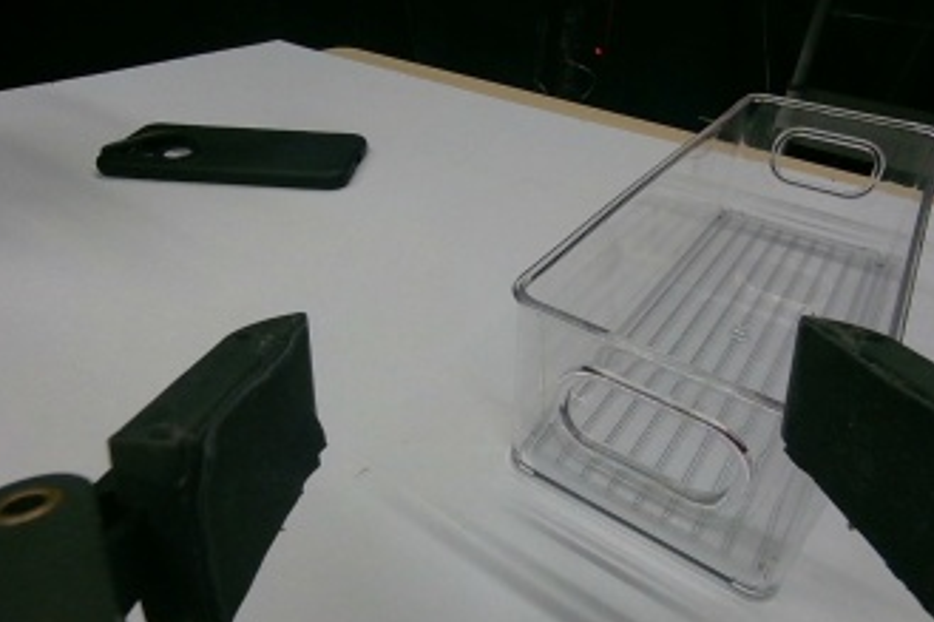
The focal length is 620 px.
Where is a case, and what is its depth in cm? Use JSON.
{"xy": [231, 154], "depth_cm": 40.9}
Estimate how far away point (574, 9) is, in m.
1.957
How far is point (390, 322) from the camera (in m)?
0.285
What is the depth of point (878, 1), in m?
1.453
